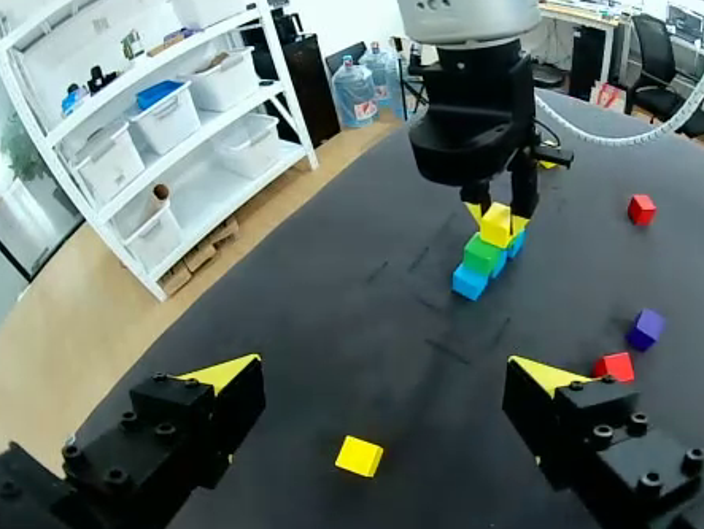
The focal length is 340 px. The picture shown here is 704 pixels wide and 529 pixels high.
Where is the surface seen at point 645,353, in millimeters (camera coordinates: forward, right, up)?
(248, 312, -106)

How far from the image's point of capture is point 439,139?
200 mm

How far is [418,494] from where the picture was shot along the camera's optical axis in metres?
0.243

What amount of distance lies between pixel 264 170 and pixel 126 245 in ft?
2.652

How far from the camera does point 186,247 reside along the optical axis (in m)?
1.474

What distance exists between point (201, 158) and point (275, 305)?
1.695 m

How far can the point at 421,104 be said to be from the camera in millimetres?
1776

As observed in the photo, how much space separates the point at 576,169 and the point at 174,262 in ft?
5.255

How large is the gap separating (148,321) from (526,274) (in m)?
1.646

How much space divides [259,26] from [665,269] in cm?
186.2

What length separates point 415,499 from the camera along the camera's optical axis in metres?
0.240

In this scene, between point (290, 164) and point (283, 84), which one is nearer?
point (283, 84)

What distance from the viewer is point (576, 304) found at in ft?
1.025

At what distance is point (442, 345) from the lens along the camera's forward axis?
33.0cm

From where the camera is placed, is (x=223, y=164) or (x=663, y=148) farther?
(x=223, y=164)

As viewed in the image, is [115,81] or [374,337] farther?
[115,81]

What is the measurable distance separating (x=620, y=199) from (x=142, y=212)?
5.680 feet

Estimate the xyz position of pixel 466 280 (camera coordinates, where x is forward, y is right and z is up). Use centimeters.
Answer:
(33.9, 12.0, -1.8)

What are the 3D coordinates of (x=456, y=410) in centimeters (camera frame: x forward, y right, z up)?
(28.4, 9.6, -14.0)

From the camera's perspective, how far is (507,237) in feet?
1.003

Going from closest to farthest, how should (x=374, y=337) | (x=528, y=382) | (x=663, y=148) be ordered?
1. (x=528, y=382)
2. (x=374, y=337)
3. (x=663, y=148)

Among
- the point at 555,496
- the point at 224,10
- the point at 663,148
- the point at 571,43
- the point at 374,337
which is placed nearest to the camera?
the point at 555,496

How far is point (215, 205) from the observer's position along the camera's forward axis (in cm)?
157.3
